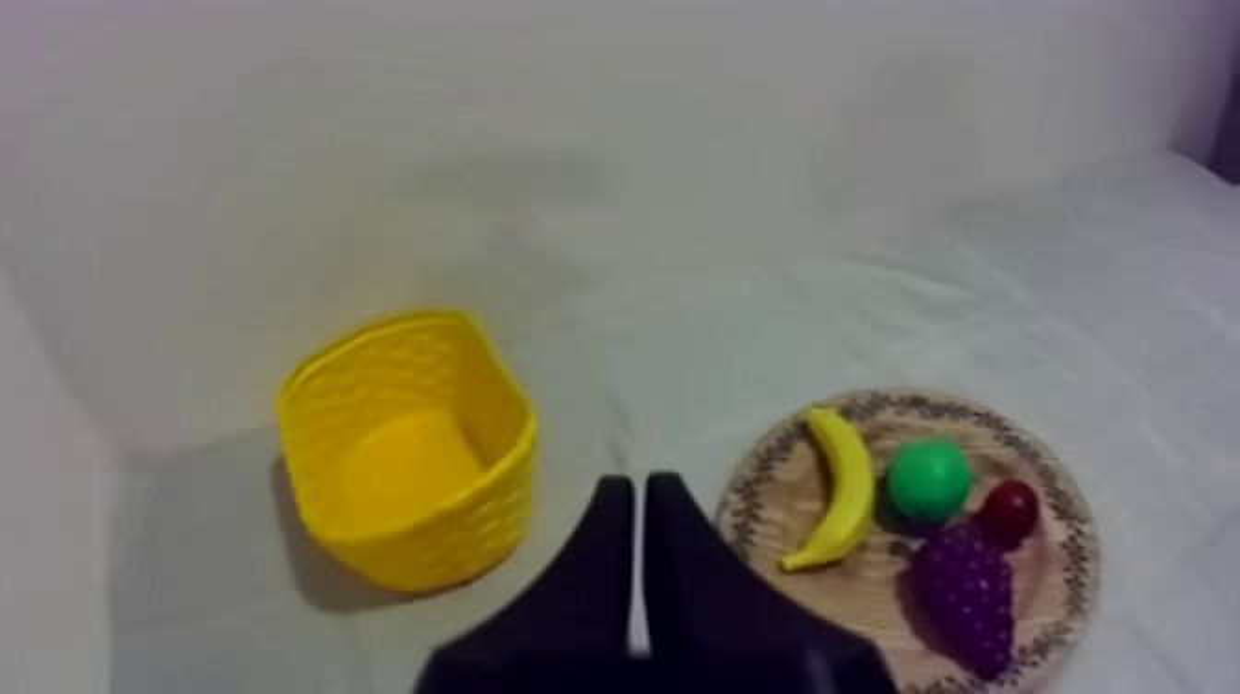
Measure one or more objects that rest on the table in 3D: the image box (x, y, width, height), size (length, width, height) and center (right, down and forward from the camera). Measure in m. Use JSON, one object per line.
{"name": "yellow basket", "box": [277, 310, 260, 281], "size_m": [0.236, 0.197, 0.113], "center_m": [-0.175, 0.090, 0.579]}

